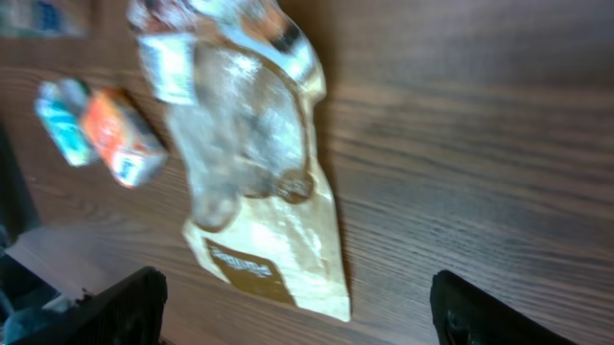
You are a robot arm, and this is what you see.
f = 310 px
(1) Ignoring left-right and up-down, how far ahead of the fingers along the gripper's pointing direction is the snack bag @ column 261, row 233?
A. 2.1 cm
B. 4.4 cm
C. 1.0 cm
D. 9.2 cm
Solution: D
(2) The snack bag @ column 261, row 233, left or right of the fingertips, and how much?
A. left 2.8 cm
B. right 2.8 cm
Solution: A
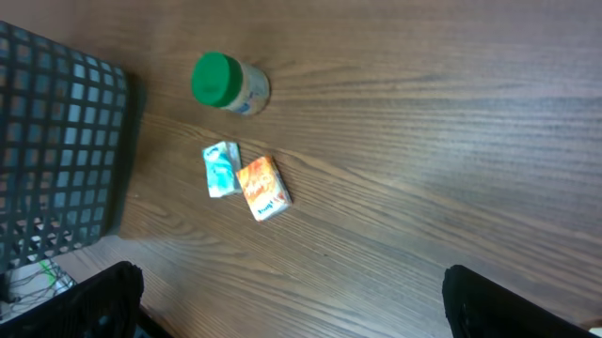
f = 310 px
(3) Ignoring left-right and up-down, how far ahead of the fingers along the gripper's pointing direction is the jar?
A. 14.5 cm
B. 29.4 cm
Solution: B
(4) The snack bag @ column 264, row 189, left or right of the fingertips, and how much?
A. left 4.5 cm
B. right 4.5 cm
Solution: A
